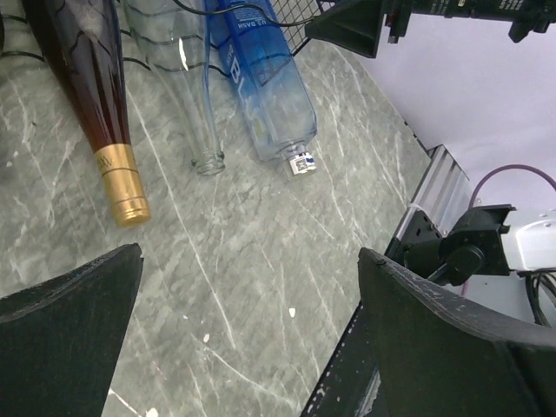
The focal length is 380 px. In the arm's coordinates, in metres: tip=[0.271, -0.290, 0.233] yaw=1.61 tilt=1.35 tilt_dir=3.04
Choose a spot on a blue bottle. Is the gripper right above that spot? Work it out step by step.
Blue bottle: pixel (268, 87)
Spot straight below the gripper: (117, 317)
Offset right in the image ≈ 0.105 m
Offset up in the image ≈ 0.249 m
Image right, in the arm's axes = (cos(yaw), sin(yaw)) = (cos(1.61), sin(1.61)) = (-0.039, 0.999)
Image up, in the arm's axes = (-sin(yaw), cos(yaw)) = (-0.999, -0.039)
Move = offset right * image right + offset up * image up = 0.105 * (-0.039, 0.999) + 0.249 * (-0.999, -0.039) = (-0.253, 0.095) m
Target = tip + move = (0.271, -0.290) + (-0.253, 0.095) = (0.018, -0.195) m
Length of the move = sqrt((-0.253)^2 + 0.095^2) = 0.270 m
Lined up (within 0.02 m)? 0.270 >= 0.02, so no
